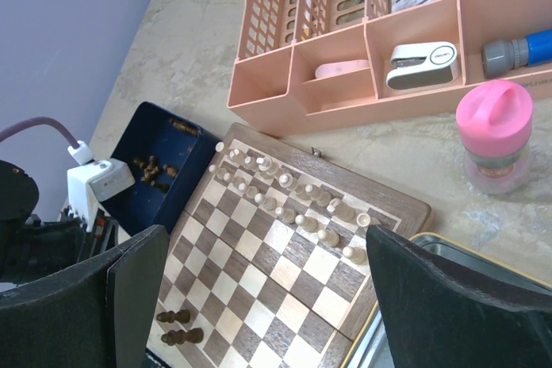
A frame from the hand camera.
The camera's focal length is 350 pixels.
What is the distance that the fingertips are from the pink-lidded jar @ x=495, y=109?
[A] 16.3 centimetres
[B] 27.1 centimetres
[A] 16.3 centimetres
What is the distance that the fingertips are from the board @ x=278, y=297?
[A] 13.3 centimetres
[B] 74.5 centimetres
[C] 23.6 centimetres
[D] 41.9 centimetres
[C] 23.6 centimetres
